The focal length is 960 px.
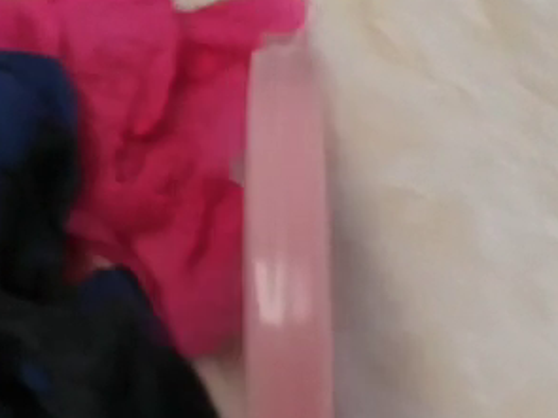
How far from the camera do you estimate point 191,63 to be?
217 mm

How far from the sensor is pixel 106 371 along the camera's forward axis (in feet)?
0.527

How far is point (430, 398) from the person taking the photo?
25.1cm

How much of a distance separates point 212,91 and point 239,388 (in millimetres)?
70

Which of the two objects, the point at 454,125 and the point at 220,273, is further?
the point at 454,125

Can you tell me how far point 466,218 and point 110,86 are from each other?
4.75 inches

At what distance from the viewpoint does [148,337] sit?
0.175 meters

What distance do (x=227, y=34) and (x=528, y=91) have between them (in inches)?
5.00

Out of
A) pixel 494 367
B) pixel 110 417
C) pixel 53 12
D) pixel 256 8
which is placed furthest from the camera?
pixel 494 367

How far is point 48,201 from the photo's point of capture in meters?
0.178

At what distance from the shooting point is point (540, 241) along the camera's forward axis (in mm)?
289

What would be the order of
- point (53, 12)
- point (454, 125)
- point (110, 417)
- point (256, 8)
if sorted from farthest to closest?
1. point (454, 125)
2. point (256, 8)
3. point (53, 12)
4. point (110, 417)

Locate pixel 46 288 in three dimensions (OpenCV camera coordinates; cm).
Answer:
(-4.3, 1.5, 17.6)

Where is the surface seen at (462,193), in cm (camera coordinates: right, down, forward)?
(5.4, -0.5, 28.0)

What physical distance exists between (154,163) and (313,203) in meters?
0.097

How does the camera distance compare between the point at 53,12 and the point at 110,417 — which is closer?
the point at 110,417

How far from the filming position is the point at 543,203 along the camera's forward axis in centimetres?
29.5

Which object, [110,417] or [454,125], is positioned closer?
[110,417]

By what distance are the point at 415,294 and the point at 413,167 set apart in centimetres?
3.8

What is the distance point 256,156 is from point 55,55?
98mm

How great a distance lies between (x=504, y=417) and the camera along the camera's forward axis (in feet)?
0.856

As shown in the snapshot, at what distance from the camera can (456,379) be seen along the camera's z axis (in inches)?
10.14

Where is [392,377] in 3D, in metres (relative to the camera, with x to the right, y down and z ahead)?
(0.030, 0.044, 0.248)
